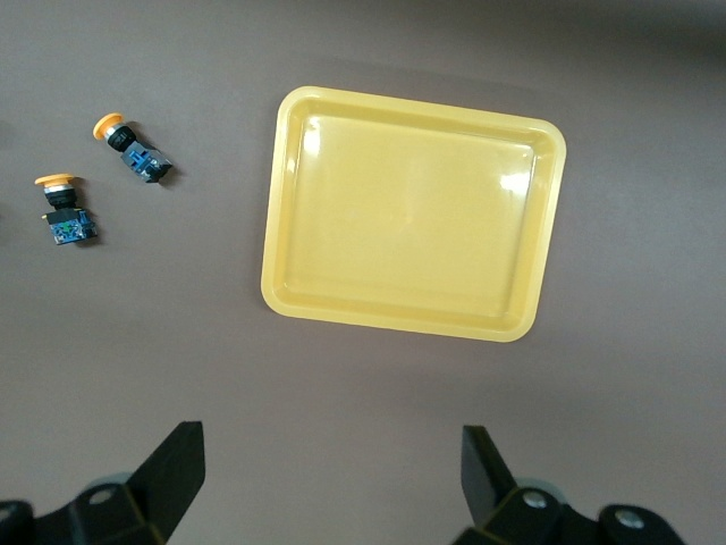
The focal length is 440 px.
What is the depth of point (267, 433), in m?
0.577
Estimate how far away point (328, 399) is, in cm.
57.2
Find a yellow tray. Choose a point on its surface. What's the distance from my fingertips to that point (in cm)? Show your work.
Where the fingertips would meet: at (336, 434), depth ≈ 16.4 cm
Yellow tray: at (412, 212), depth ≈ 54.1 cm
Forward = object depth − fingertip depth = 54.1 − 16.4 = 37.7 cm
Right of the fingertips ≈ 6.8 cm
Down from the fingertips ≈ -13.5 cm
Distance = √(forward² + right² + down²) = √(37.7² + 6.8² + (-13.5)²) = 40.6 cm
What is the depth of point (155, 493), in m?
0.116
